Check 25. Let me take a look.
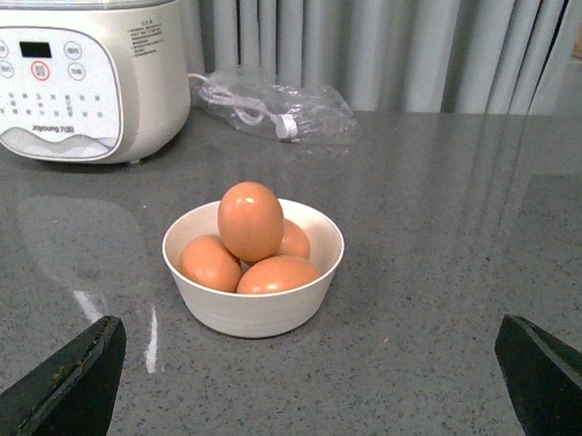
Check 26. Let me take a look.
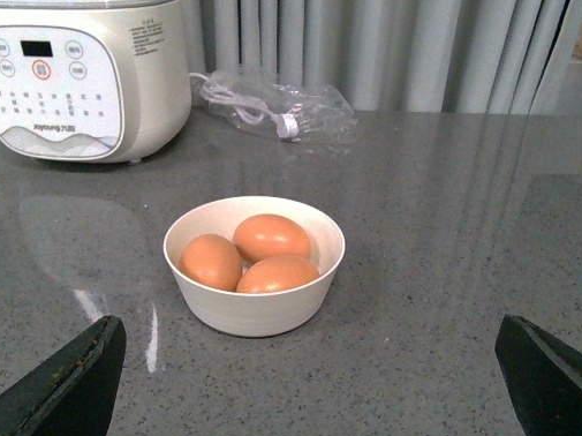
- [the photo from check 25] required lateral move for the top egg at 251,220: left
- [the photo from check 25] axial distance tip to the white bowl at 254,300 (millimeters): 127
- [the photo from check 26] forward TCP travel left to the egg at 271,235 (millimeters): 202
